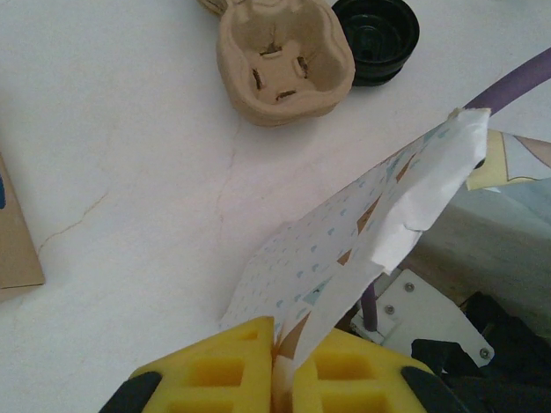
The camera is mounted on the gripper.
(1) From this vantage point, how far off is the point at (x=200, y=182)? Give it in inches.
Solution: around 13.0 inches
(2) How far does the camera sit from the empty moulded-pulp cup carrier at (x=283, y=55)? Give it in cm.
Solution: around 32.5 centimetres
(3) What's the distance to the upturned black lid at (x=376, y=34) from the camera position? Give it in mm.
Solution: around 349 millimetres
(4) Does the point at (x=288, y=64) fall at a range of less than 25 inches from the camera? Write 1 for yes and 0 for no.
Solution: 1
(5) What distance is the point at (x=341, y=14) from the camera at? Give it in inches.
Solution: around 13.4 inches
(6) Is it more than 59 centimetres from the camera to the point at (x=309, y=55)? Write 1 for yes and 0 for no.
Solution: 0
